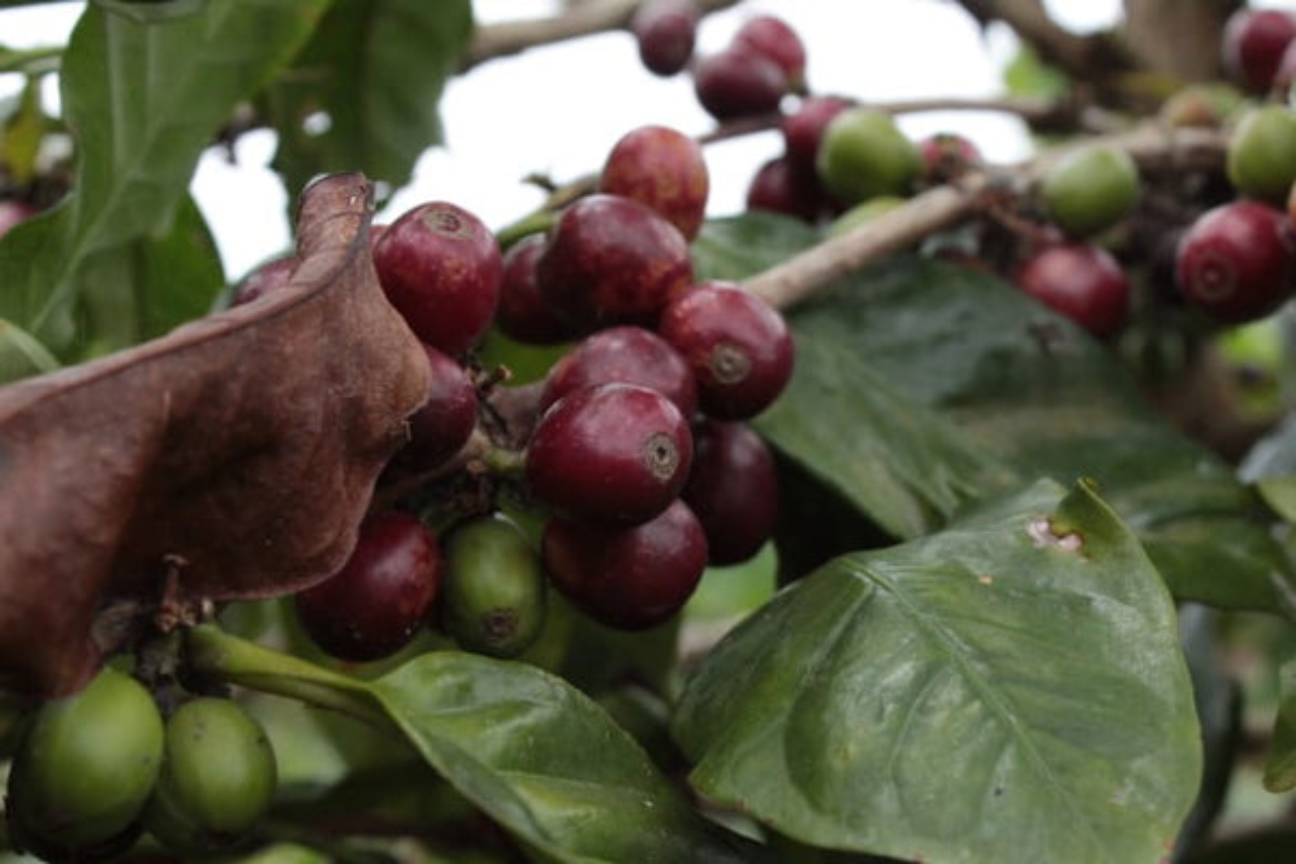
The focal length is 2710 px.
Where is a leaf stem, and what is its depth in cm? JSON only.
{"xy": [277, 675], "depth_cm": 23.2}
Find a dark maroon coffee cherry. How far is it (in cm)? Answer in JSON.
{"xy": [610, 454], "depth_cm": 23.4}
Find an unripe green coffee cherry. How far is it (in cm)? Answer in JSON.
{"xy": [210, 776], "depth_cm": 22.4}
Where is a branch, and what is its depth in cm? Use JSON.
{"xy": [970, 201], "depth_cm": 33.3}
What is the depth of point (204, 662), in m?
0.23
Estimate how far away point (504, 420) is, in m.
0.26
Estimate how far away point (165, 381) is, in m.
0.21
